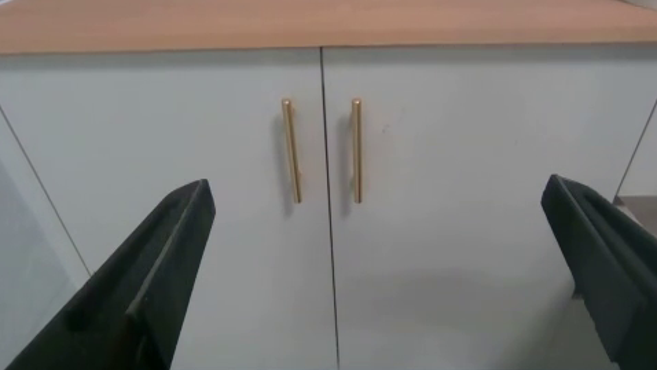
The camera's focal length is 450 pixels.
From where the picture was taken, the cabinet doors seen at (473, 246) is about 69.0 cm away.
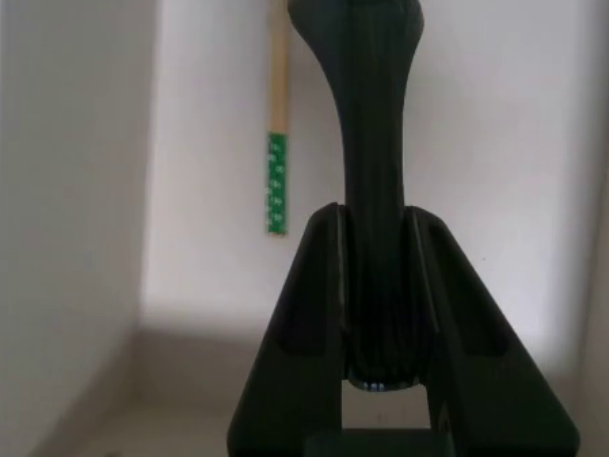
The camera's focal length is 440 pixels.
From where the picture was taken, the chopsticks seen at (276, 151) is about 33.6 cm away.
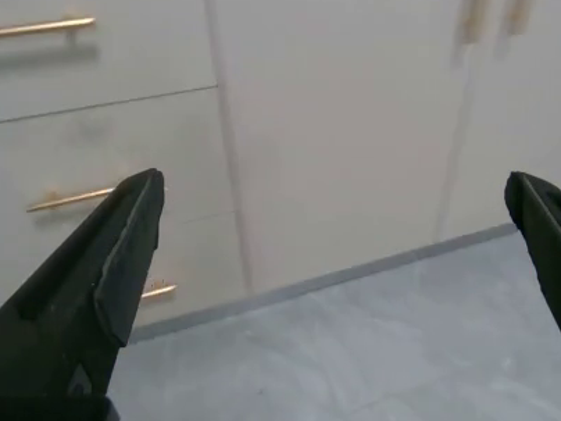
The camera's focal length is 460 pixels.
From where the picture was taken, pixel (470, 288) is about 104.0 cm away.
